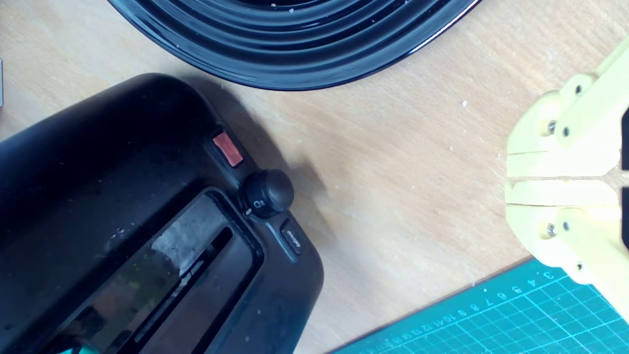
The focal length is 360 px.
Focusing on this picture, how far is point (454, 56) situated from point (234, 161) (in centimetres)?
17.0

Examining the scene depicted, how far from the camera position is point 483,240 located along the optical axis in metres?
0.299

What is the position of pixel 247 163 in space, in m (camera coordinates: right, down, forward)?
(-0.046, -0.017, 0.296)

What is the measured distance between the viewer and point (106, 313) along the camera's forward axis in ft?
0.598

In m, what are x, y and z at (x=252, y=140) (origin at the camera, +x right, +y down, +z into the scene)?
(-0.048, -0.042, 0.344)

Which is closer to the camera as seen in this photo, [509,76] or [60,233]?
[60,233]

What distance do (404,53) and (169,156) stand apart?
0.536 feet

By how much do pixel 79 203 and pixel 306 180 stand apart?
194 millimetres

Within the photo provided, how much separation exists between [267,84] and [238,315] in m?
0.165

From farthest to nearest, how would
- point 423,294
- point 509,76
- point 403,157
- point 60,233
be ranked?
point 423,294, point 403,157, point 509,76, point 60,233

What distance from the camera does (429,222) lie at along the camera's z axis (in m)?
0.312

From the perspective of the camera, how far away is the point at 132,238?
0.670ft

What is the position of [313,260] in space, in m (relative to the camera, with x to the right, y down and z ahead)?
(0.009, 0.067, 0.326)

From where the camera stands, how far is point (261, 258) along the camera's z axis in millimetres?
276

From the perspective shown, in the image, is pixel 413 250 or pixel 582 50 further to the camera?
pixel 413 250

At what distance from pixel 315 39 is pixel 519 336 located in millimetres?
314

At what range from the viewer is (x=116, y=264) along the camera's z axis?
193mm

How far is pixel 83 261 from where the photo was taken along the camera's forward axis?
181 millimetres

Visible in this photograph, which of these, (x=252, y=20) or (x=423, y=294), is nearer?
(x=252, y=20)

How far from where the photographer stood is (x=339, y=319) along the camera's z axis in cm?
43.6

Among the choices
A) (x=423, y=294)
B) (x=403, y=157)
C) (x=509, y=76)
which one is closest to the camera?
(x=509, y=76)

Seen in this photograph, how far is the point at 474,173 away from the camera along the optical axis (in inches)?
10.72

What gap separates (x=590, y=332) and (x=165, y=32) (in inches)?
16.68
